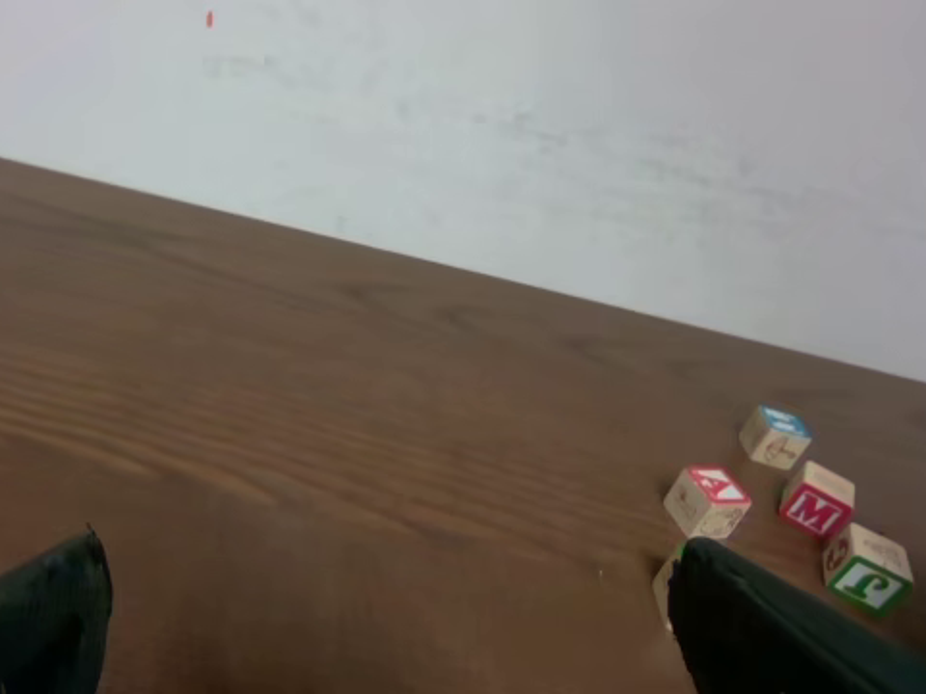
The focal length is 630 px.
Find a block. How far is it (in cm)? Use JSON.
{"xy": [865, 565], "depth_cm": 33.6}
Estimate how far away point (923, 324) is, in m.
0.61
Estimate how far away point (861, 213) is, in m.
0.56
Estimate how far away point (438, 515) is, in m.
0.33
